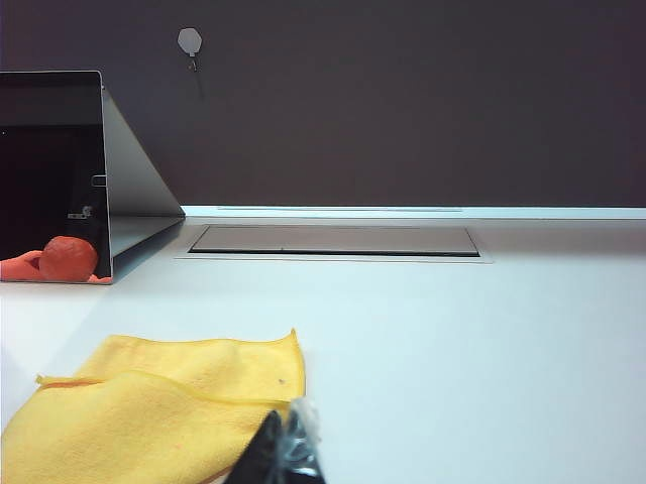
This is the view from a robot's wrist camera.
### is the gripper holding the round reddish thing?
no, the round reddish thing is off to the left, well away from the gripper.

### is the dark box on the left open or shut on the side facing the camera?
it's open on that side.

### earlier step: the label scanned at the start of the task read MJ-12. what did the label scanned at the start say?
the label read MJ-12.

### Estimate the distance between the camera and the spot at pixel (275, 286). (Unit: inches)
19.9 inches

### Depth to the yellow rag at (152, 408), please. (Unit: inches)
12.0 inches

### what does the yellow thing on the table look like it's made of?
it looks like soft fabric.

